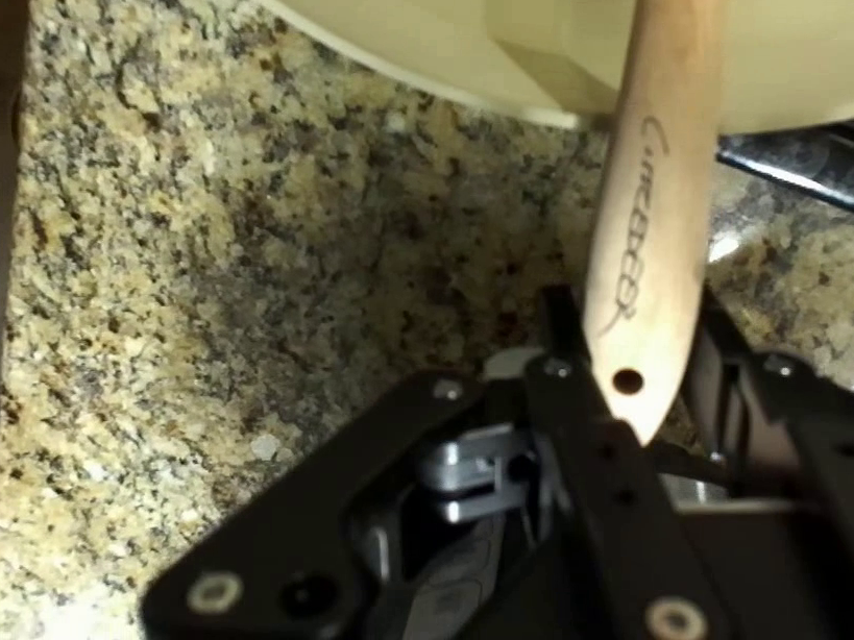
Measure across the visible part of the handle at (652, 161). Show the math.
True span ≈ 2.0 cm
Opposite edges: (607, 155), (712, 169)
Span in the image = √((712 - 607)² + (169 - 155)²) = 106 px
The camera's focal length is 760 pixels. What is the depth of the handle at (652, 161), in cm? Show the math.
Depth = focal length · true span / span in the image = 760 · 2.0 / 106 = 14.3 cm
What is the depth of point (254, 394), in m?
0.348
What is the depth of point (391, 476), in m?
0.101
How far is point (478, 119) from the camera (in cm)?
28.2
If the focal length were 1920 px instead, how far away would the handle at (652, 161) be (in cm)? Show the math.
Depth = focal length · true span / span in the image = 1920 · 2.0 / 106 = 36.2 cm
